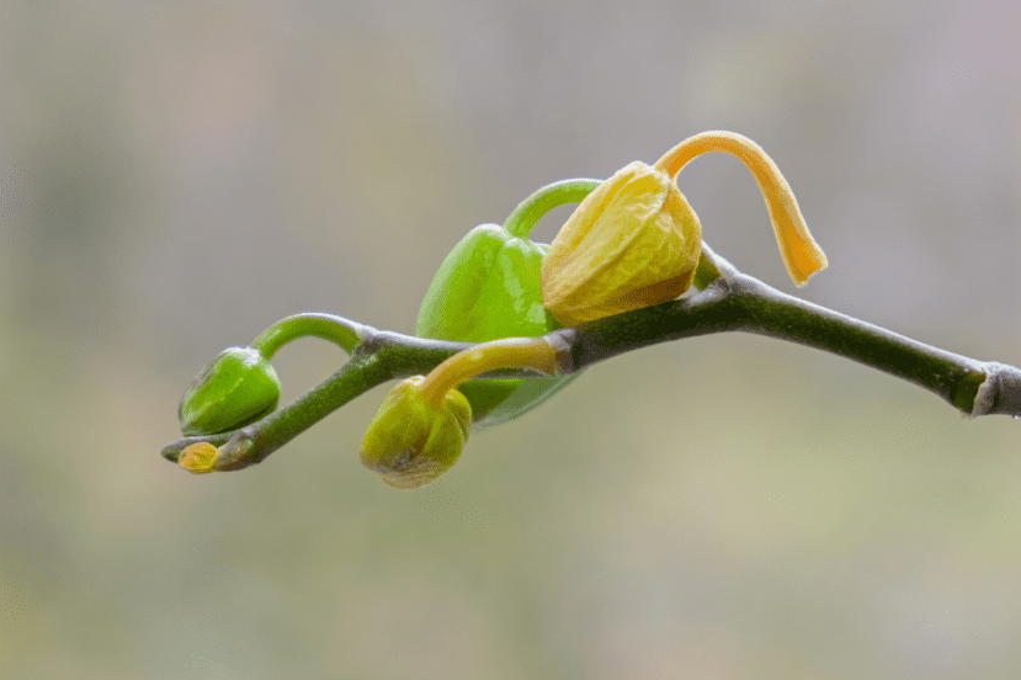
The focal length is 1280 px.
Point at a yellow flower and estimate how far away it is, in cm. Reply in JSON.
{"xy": [657, 235], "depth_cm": 13.0}
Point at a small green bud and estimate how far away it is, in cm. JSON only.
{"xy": [415, 435], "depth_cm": 13.0}
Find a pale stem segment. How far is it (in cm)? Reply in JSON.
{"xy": [772, 195], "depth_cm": 13.8}
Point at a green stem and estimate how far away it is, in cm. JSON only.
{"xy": [307, 329], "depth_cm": 13.9}
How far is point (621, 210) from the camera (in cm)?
13.2
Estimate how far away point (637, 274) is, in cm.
13.0
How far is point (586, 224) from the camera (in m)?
0.135
